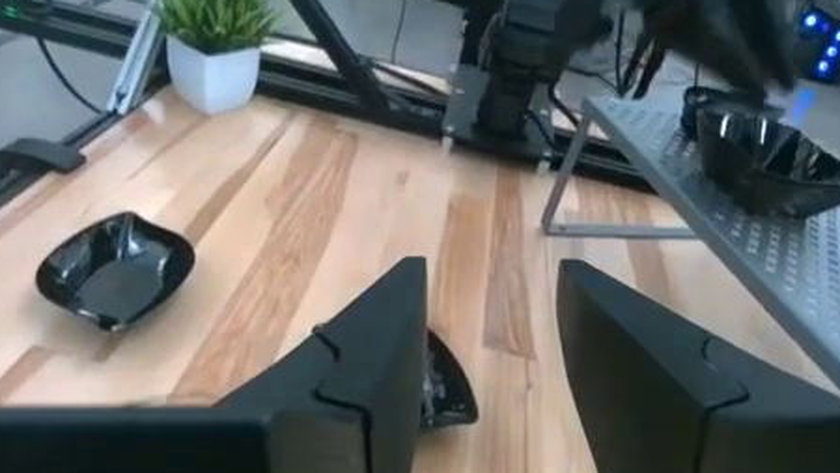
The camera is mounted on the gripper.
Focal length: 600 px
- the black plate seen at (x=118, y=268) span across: 3.1 inches.
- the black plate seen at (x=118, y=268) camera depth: 15.5 inches.
